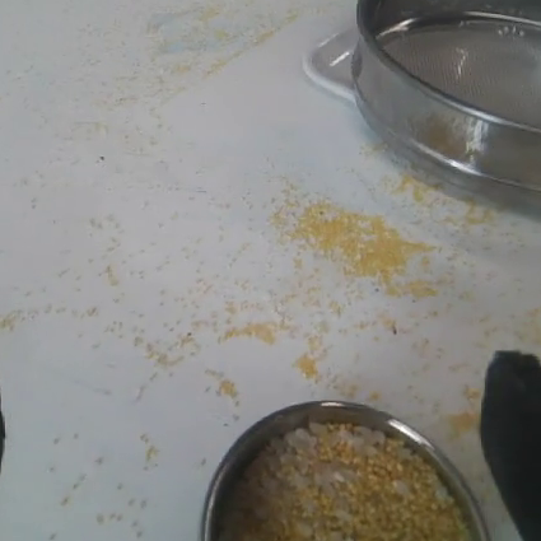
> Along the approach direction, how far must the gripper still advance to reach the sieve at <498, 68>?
Approx. 0.315m
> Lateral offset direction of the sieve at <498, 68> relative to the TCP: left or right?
Right
